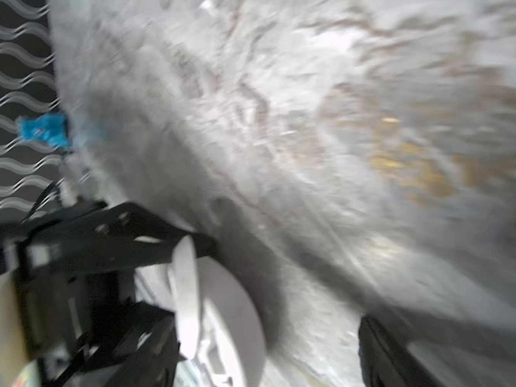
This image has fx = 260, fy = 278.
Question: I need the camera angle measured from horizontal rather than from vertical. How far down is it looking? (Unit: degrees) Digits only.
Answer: 42

